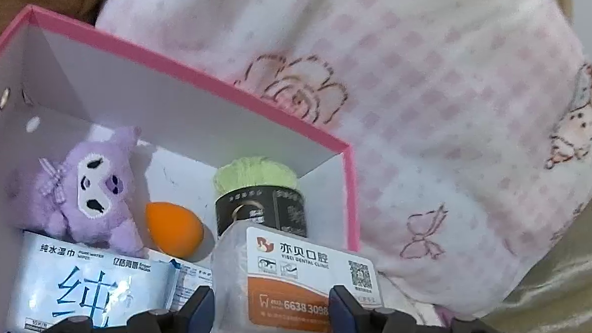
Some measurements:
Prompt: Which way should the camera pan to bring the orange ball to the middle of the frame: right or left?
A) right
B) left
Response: B)

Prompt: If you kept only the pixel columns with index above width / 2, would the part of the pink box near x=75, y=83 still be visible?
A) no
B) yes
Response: A)

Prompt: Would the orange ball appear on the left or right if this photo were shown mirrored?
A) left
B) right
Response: B)

